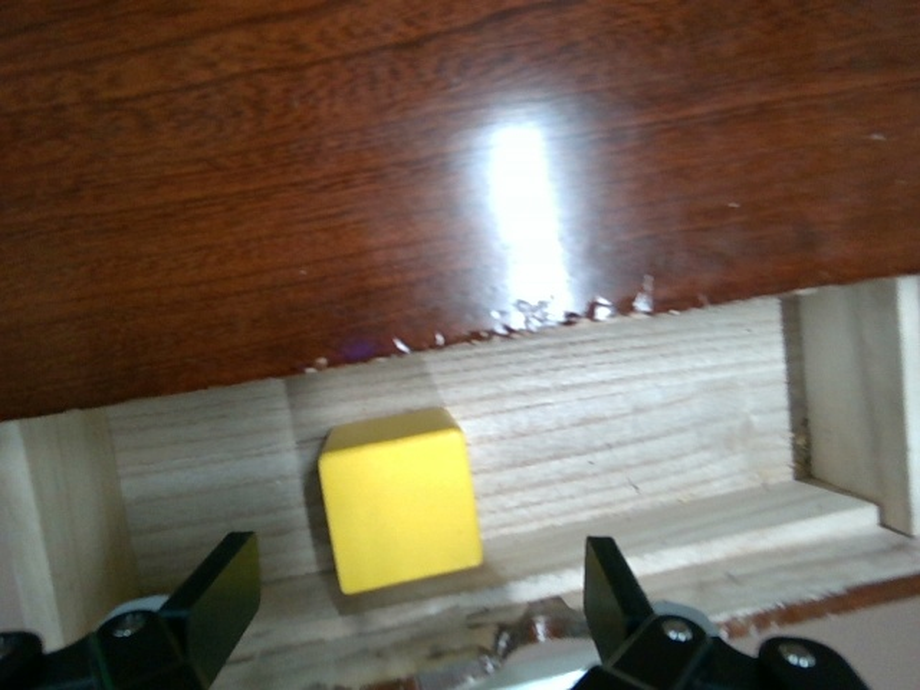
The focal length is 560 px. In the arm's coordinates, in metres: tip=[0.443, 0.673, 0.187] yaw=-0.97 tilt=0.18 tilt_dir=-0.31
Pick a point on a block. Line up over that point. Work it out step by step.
Block: pixel (394, 473)
Where the gripper would land: (420, 525)
Offset right in the image ~ -0.008 m
Offset up in the image ~ 0.018 m
Image right, in the arm's axes = (cos(yaw), sin(yaw)) = (cos(-0.97), sin(-0.97)) = (0.565, -0.825)
Image up, in the arm's axes = (-sin(yaw), cos(yaw)) = (0.825, 0.565)
Move = offset right * image right + offset up * image up = -0.008 * (0.565, -0.825) + 0.018 * (0.825, 0.565) = (0.010, 0.017) m
New position = tip + move = (0.443, 0.673) + (0.010, 0.017) = (0.453, 0.690) m
Length of the move = sqrt(0.010**2 + 0.017**2) = 0.01972 m
Lined up before the move (within 0.02 m)? 0.01972 < 0.02, so yes
